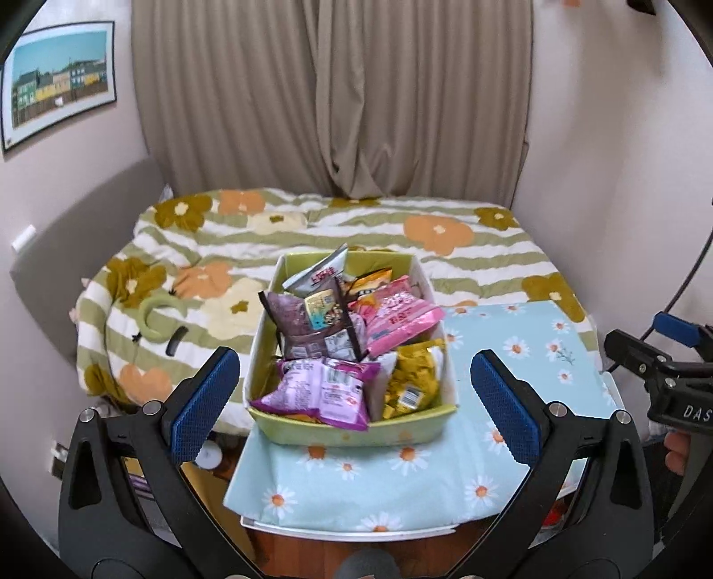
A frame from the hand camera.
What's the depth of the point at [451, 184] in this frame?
~1.471 meters.
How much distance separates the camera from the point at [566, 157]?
~0.913 meters.
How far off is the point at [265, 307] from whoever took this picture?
~0.385 meters.
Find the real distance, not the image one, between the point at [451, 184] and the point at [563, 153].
~0.697 meters.
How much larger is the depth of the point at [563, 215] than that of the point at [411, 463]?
~0.672 meters.
